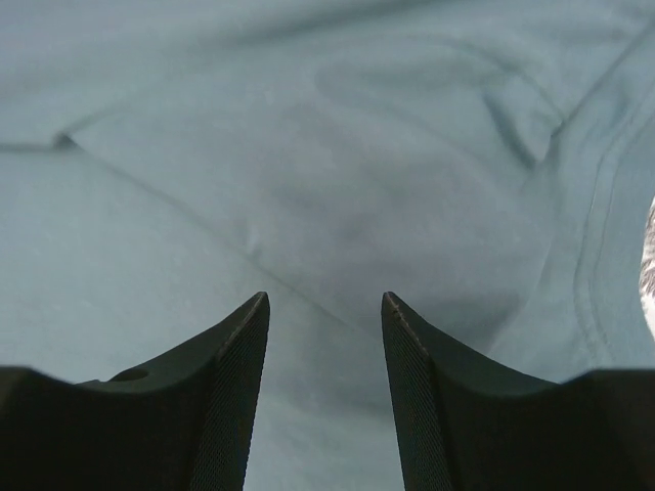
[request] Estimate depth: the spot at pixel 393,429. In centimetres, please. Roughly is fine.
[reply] 21
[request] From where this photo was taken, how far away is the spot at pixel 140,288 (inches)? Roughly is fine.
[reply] 8
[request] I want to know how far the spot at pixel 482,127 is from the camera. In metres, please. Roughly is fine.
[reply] 0.18
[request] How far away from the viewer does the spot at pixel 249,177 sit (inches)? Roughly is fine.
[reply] 8
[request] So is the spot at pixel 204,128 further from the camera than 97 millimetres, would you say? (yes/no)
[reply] yes
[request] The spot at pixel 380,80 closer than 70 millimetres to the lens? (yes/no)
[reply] no
